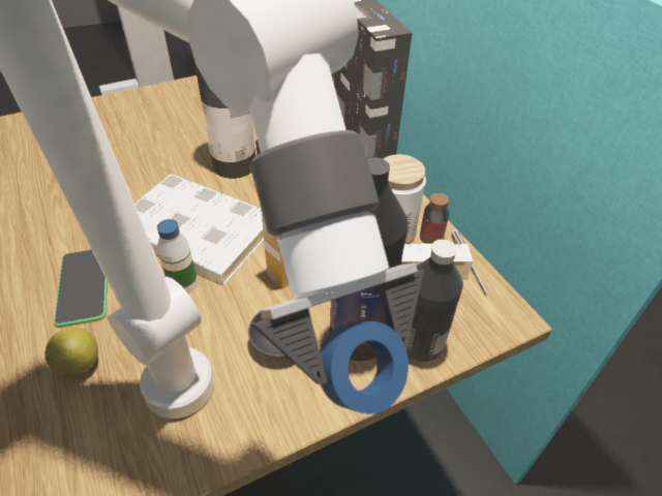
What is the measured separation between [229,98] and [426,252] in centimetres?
57.5

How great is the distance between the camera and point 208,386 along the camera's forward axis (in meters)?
0.694

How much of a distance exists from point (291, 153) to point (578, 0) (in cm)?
75.5

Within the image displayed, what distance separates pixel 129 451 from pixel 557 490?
1.262 meters

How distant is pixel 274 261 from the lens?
32.17 inches

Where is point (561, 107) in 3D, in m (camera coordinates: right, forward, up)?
(0.401, 0.925, 0.244)

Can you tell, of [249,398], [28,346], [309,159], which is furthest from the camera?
[28,346]

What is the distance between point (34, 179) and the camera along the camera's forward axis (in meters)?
1.025

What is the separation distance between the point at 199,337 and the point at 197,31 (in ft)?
1.798

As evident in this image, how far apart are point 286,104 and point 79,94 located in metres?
0.225

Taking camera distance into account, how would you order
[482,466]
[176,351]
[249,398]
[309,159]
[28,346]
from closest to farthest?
[309,159]
[176,351]
[249,398]
[28,346]
[482,466]

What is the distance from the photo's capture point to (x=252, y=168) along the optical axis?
31.1 cm

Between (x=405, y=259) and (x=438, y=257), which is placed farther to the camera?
(x=405, y=259)

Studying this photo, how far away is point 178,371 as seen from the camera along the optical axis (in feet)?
2.136

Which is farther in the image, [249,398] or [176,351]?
[249,398]

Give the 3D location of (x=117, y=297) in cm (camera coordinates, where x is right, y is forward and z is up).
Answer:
(-22.4, 55.7, -5.1)

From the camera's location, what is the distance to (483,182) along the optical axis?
3.886ft

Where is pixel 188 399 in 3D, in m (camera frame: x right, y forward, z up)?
(-0.180, 0.672, -0.192)

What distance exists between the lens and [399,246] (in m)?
0.610

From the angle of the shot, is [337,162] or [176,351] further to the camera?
[176,351]

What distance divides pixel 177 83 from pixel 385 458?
1157 mm

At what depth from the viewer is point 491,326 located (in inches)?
31.63

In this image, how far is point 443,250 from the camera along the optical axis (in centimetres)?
63.8
